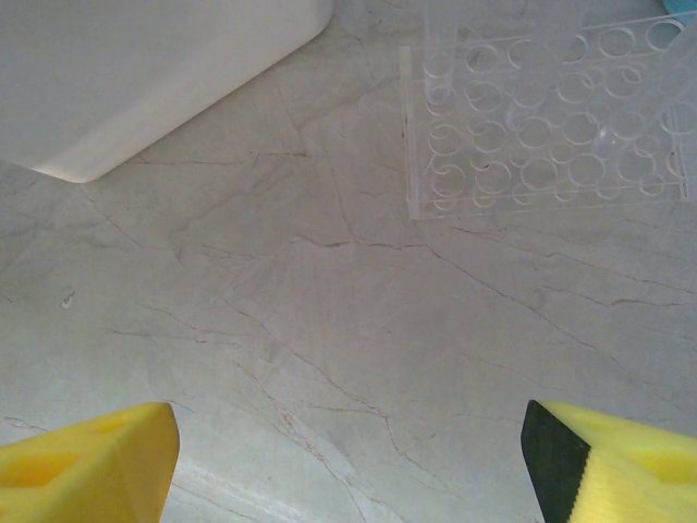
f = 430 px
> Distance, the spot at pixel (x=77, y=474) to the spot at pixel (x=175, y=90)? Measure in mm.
205
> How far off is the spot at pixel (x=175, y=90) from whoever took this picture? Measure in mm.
221
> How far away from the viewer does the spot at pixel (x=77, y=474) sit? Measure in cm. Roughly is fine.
6
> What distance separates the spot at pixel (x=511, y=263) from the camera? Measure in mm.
208
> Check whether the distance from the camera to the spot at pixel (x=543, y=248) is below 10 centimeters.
No
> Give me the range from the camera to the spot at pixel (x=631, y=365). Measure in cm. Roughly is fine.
19
